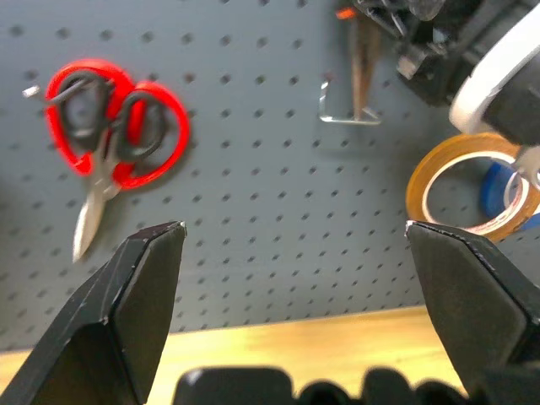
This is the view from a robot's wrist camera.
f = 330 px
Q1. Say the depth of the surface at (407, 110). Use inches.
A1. 10.3 in

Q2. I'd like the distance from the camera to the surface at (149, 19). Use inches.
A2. 7.7 in

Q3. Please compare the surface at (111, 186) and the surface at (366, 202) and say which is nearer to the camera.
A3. The surface at (111, 186)

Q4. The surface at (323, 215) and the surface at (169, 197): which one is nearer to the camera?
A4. The surface at (169, 197)

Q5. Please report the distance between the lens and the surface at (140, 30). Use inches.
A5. 7.8 in

